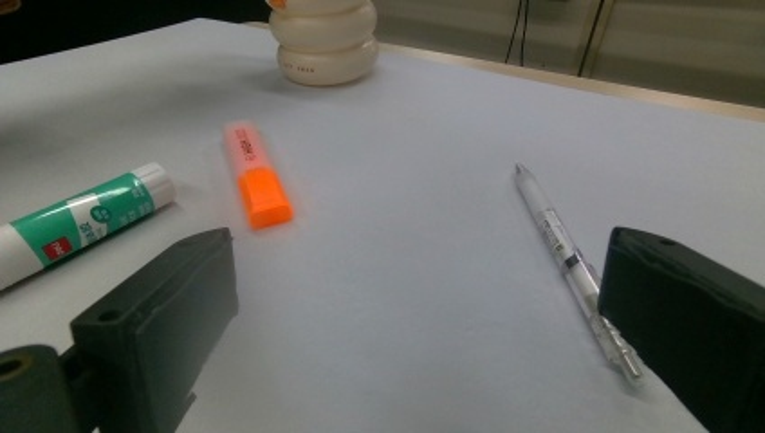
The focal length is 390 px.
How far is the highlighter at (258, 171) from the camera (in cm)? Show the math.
True size ≈ 2.2 cm
Edge pixels: (237, 178), (273, 167)
Size in pixels = √((273 − 237)² + (178 − 167)²) = 38 px
Depth = focal length × true size / size in pixels = 390 × 2.2 / 38 = 22.6 cm
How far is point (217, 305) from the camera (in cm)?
8.1
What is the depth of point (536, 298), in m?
0.176
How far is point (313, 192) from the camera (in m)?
0.243
